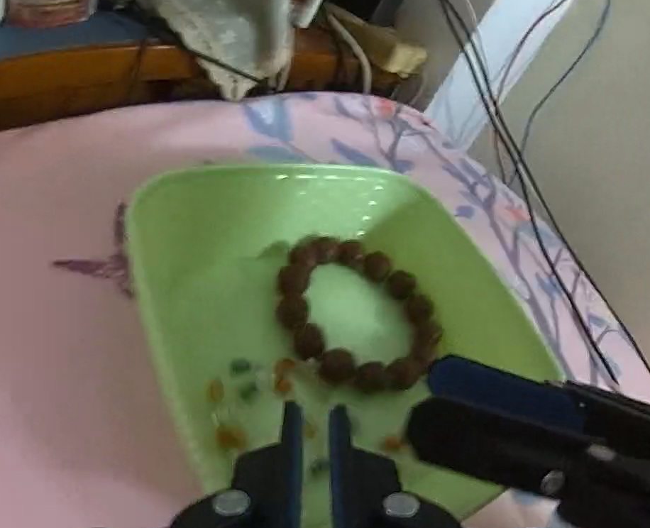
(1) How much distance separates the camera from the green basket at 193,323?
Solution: 18.5 cm
